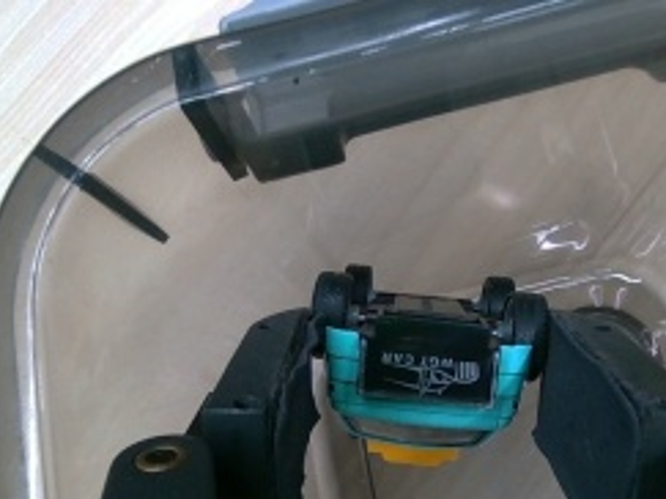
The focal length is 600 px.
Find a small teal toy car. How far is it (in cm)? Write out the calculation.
Pixel: (431, 357)
Endpoints: (327, 359), (535, 376)
Apparent span = √((535 - 327)² + (376 - 359)²) = 209 px
True span ≈ 3.8 cm
Depth = focal length × true span / apparent span = 600 × 3.8 / 209 = 10.9 cm
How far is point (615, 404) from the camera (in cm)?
7.9
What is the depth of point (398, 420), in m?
0.112
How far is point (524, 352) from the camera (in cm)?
10.4
